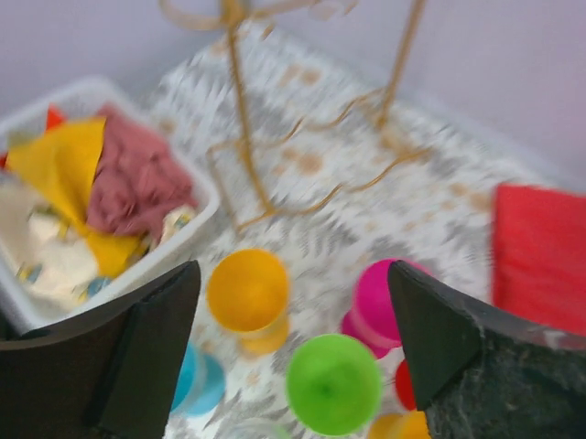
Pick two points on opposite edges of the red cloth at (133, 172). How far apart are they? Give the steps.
Physical size ≈ 13.0 cm
Edge pixels: (97, 169), (190, 179)
Size in the image = √((190 - 97)² + (179 - 169)²) = 94 px
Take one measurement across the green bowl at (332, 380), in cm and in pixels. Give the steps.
Physical size ≈ 8.3 cm
Edge pixels: (286, 385), (382, 385)
Size in the image = 382 - 286 = 96 px
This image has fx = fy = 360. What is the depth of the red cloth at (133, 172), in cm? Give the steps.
Distance = focal length · physical size / size in the image = 360 · 13.0 / 94 = 49.8 cm
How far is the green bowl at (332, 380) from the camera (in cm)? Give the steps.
Distance = focal length · physical size / size in the image = 360 · 8.3 / 96 = 31.1 cm
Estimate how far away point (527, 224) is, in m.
0.535
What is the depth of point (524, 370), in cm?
6.3
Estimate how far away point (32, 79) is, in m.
0.600
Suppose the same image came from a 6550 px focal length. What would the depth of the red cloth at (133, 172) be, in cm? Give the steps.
Distance = focal length · physical size / size in the image = 6550 · 13.0 / 94 = 905.9 cm
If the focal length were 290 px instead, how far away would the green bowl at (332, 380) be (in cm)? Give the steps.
Distance = focal length · physical size / size in the image = 290 · 8.3 / 96 = 25.1 cm
